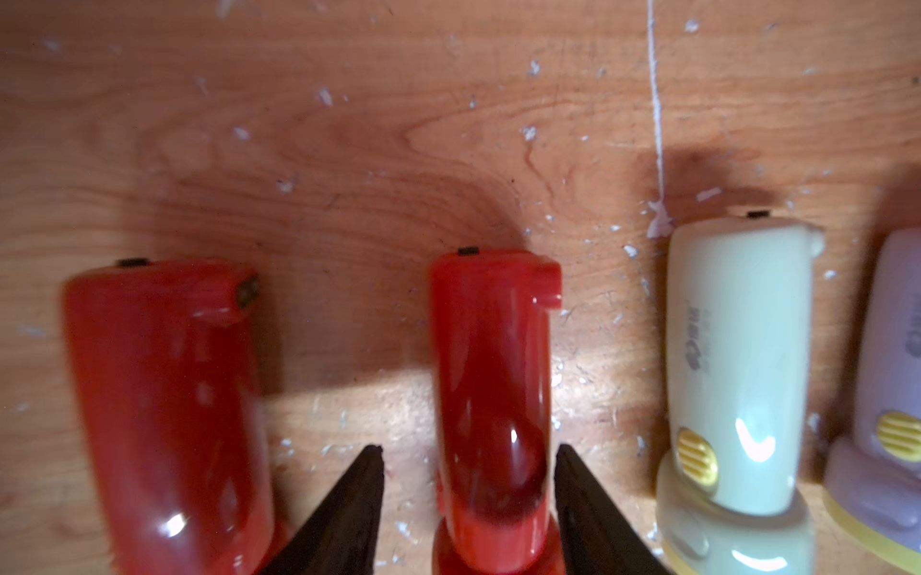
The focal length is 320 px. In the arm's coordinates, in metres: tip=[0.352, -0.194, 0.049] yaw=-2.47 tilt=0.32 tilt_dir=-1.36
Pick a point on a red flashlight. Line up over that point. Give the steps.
Red flashlight: at (490, 379)
Going straight down, the gripper lands at: (466, 460)
Gap right in the image: about 0.005 m
Gap up in the image: about 0.028 m
Image right, in the arm's axes = (cos(yaw), sin(yaw)) = (cos(-2.47), sin(-2.47)) = (-0.783, -0.622)
Image up, in the arm's axes = (-sin(yaw), cos(yaw)) = (0.622, -0.783)
Move = gap right * image right + gap up * image up = 0.005 * (-0.783, -0.622) + 0.028 * (0.622, -0.783) = (0.014, -0.025) m
Target = tip + move = (0.352, -0.194) + (0.014, -0.025) = (0.366, -0.219) m
Distance to move = sqrt(0.014^2 + (-0.025)^2) = 0.029 m
Lined up before the move (within 0.02 m)? 0.029 >= 0.02, so no
